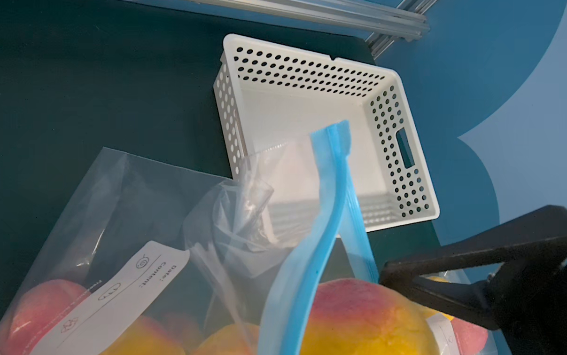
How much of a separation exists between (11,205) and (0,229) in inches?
0.90

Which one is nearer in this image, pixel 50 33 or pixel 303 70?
pixel 50 33

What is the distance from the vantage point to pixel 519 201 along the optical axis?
0.545m

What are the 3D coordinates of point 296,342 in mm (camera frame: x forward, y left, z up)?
(83, -4, -43)

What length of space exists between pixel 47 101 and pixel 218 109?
190mm

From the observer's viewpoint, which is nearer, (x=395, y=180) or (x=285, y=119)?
(x=285, y=119)

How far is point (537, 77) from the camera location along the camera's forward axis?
510 millimetres

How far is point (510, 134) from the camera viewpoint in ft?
1.791

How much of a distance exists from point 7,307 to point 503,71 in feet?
2.370

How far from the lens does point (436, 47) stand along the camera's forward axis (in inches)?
24.86

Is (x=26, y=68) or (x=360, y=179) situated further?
(x=360, y=179)

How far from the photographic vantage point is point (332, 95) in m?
0.571

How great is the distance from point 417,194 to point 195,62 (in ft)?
1.295

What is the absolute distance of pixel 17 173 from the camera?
0.308 m

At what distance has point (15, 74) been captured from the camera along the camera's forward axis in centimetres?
33.8

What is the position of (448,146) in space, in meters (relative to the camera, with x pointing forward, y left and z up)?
(0.630, -0.323, 0.052)

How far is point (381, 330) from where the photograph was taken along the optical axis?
112 mm

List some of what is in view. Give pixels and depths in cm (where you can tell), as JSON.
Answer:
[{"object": "white basket", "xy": [398, 124], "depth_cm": 55.5}, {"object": "blue zipper strip", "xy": [325, 222]}]
